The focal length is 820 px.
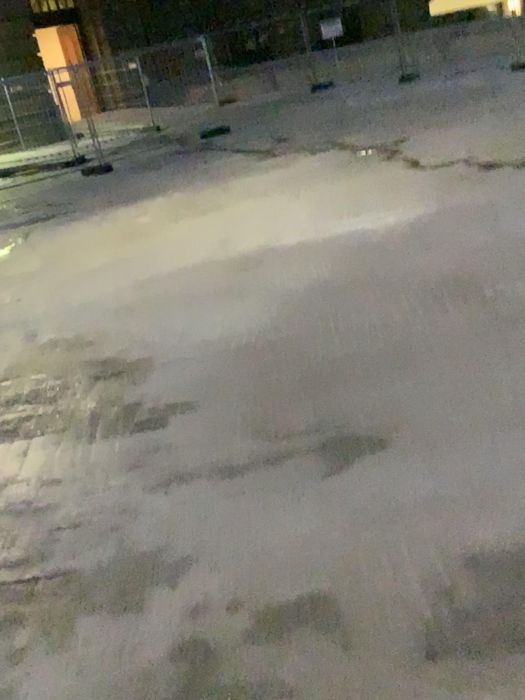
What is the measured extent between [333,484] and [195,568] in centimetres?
65

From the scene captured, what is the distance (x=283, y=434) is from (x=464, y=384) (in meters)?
0.85

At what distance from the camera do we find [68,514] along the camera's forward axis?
132 inches

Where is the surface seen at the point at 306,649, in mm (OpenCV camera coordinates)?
(124, 846, 2288)

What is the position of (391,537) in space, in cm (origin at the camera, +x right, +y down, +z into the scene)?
(43, 63, 270)

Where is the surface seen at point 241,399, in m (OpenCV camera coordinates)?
(-0.11, 0.25, 4.11)

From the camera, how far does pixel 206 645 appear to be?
240 centimetres

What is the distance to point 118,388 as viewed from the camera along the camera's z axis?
467 cm

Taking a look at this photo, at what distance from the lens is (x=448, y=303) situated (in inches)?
188

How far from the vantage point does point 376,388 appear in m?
3.88

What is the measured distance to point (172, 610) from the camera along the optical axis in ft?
8.50

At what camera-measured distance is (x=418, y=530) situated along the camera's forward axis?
2710 mm

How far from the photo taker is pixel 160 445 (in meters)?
3.82

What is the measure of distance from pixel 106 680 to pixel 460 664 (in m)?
1.01

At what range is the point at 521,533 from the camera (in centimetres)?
256
